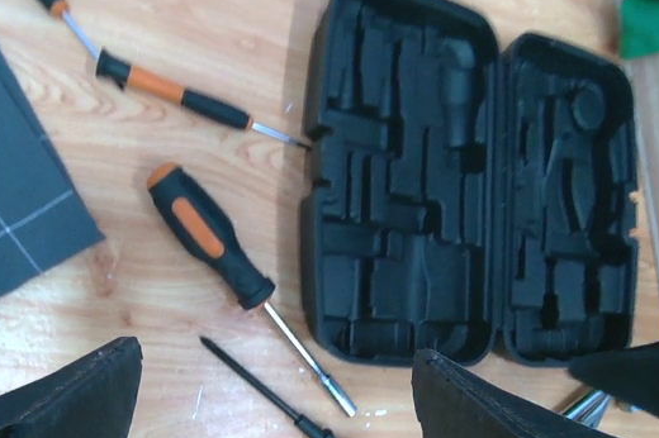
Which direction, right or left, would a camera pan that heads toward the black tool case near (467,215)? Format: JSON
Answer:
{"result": "right"}
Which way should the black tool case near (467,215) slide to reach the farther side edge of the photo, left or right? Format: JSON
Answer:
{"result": "left"}
